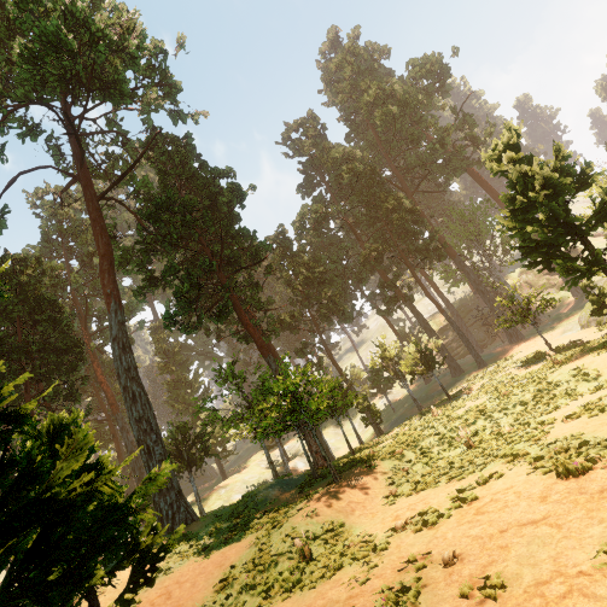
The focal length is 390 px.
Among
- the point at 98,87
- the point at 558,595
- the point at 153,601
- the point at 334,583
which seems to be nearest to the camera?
the point at 558,595

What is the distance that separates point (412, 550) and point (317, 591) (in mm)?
2490

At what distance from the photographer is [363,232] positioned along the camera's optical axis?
160 ft

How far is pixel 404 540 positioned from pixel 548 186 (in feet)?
53.8

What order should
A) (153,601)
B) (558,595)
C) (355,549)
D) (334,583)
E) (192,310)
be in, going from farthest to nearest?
(192,310) > (153,601) > (355,549) > (334,583) > (558,595)

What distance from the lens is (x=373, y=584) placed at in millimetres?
8771

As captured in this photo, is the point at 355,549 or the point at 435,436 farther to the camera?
the point at 435,436

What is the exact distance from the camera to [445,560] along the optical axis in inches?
322

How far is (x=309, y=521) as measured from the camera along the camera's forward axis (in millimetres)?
13560

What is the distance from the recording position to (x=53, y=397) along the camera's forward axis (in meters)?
27.8

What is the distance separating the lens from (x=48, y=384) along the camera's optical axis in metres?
29.3

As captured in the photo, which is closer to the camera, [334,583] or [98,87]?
[334,583]

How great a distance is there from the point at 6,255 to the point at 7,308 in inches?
225

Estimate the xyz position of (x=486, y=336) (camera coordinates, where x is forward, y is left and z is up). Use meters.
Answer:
(58.98, -26.58, -4.57)

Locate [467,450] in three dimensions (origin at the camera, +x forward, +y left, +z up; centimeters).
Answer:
(1565, -623, -560)

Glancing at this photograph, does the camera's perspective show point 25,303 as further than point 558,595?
Yes

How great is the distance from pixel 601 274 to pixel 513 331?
2670 cm

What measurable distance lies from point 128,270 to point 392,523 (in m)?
26.8

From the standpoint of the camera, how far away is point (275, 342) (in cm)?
7272

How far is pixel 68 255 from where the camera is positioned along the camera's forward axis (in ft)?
161

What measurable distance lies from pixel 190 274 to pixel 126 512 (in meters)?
21.2

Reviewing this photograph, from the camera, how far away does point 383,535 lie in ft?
36.6

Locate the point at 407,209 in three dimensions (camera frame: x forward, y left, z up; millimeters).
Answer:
(40344, -10574, 9823)
